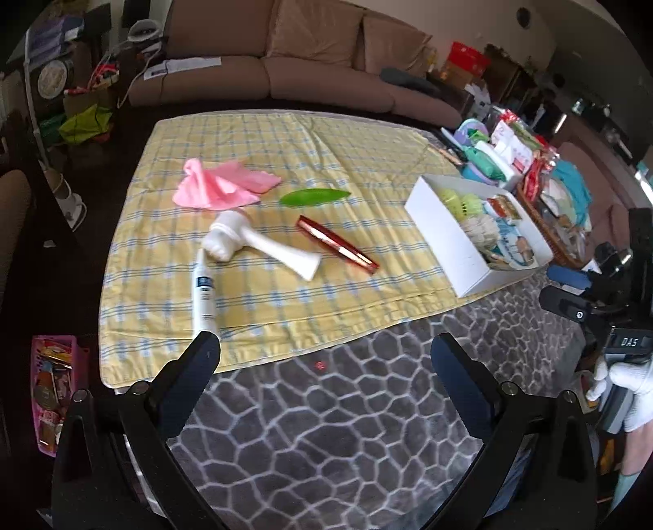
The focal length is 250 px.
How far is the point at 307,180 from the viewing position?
37.7 cm

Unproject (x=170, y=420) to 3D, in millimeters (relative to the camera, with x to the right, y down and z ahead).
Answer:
(-50, 51, 59)

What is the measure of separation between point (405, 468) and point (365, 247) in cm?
26.6

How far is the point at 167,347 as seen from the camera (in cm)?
19.2

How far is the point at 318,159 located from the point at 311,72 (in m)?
0.846

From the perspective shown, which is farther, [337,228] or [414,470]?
[337,228]

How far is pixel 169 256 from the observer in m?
0.246

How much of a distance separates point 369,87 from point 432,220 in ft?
3.361

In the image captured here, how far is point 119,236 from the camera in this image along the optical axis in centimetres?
23.9

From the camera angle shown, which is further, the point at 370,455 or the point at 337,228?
the point at 337,228

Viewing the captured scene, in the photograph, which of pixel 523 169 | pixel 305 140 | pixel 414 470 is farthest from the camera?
pixel 523 169

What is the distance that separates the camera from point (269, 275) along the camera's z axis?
0.266m

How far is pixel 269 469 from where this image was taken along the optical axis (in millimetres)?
156

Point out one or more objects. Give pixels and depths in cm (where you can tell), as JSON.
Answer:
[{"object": "red pen-like stick", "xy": [337, 244], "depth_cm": 29.9}, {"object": "handle", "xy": [283, 255], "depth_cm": 26.4}, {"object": "white tube", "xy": [204, 294], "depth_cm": 21.3}, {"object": "pink cloth", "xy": [223, 188], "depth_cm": 28.6}, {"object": "yellow checked cloth", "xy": [286, 294], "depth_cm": 25.8}, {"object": "pink bin", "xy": [53, 391]}]

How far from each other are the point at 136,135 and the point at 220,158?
78.3 centimetres

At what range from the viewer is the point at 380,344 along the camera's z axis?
0.824 ft

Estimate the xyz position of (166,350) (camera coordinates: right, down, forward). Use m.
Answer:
(-0.145, 0.080, 0.190)

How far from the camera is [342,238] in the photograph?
1.000 ft
